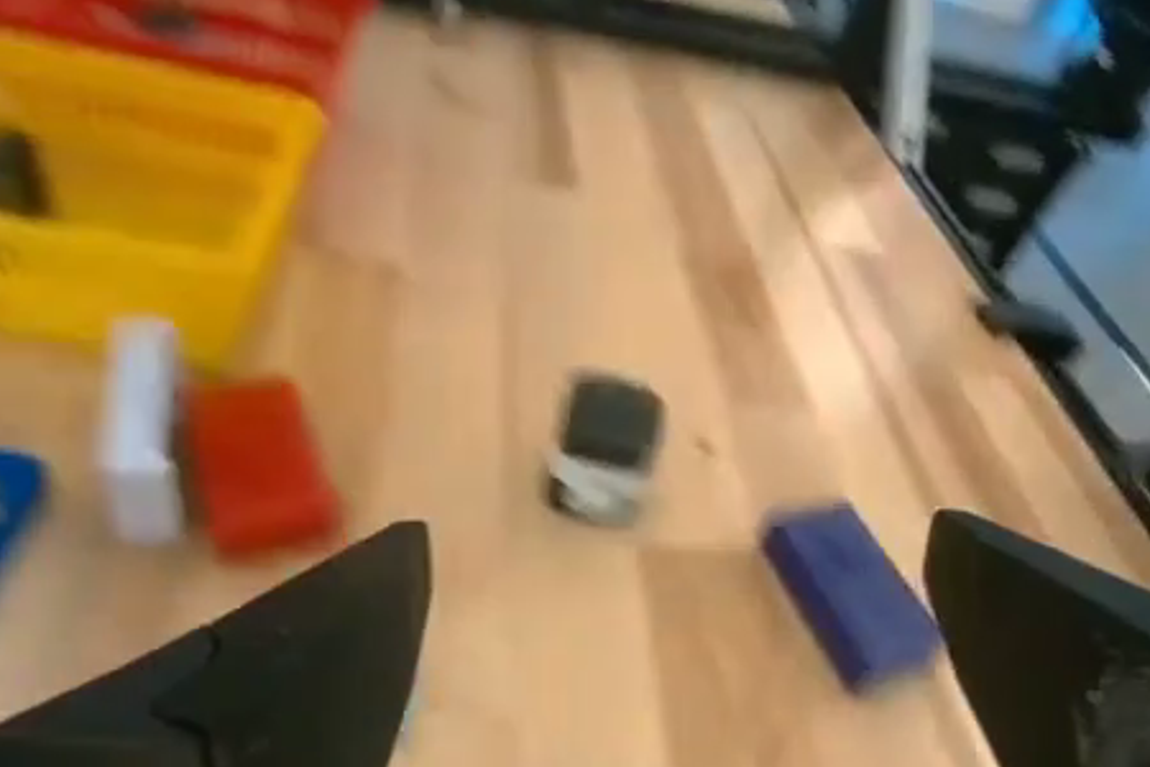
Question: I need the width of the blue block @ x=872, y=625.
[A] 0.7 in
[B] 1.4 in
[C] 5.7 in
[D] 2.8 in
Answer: [B]

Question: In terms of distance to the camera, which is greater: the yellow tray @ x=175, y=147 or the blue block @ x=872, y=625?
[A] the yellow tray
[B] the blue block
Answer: [A]

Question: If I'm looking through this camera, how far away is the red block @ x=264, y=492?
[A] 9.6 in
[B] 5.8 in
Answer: [A]

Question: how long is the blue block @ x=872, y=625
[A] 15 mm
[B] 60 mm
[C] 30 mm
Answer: [B]

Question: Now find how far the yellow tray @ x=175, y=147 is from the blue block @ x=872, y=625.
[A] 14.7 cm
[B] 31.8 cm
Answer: [B]

